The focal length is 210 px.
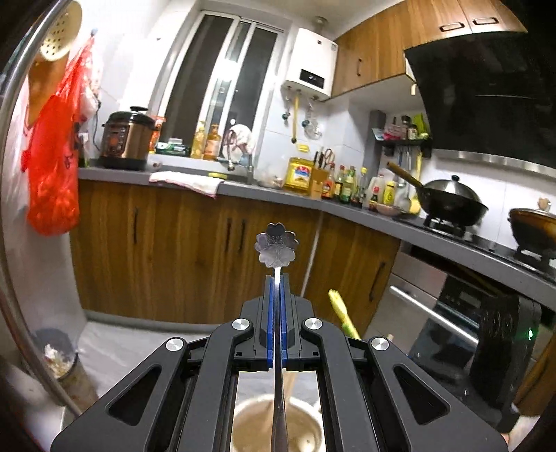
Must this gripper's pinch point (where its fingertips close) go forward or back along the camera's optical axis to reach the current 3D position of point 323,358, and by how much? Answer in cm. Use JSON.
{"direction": "back", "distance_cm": 6.7}

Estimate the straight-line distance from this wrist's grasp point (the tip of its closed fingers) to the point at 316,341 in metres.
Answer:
0.060

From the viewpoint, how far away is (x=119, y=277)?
76.2 centimetres

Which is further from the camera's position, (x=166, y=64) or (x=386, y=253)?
(x=166, y=64)

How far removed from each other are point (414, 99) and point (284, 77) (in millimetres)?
887

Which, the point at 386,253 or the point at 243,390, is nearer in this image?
the point at 386,253

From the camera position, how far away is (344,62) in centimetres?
115.6

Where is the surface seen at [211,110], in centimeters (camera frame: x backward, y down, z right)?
(-134.3, -87.4, -49.4)

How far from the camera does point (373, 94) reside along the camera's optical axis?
3.506 ft

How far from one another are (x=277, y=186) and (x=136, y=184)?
0.850 m

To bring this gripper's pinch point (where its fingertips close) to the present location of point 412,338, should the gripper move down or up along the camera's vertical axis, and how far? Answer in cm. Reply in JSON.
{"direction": "down", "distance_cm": 29.4}

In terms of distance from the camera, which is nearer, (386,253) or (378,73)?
(386,253)

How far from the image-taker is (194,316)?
952mm

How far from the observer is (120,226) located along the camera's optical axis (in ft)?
2.351

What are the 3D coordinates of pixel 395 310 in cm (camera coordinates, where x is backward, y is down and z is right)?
(-58.4, 26.0, 37.7)

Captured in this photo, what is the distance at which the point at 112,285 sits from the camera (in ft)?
2.475

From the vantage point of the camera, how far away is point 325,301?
93.9 cm

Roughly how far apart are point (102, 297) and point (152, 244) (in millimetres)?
424

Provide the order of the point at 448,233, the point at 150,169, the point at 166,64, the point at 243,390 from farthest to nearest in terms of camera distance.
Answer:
the point at 166,64
the point at 150,169
the point at 243,390
the point at 448,233

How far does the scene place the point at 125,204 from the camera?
704 millimetres

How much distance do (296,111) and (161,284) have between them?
1.393m

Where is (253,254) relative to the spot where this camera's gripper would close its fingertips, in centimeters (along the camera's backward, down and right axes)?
(-84.3, 7.8, -11.6)

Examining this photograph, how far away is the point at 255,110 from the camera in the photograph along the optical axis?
1.484 m

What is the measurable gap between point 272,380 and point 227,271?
56.9 centimetres

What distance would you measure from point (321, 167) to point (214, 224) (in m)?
0.871

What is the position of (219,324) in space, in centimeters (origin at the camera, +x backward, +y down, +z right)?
(-101.9, 49.4, -30.8)

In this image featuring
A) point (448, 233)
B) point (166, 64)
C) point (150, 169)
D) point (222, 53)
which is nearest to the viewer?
point (448, 233)
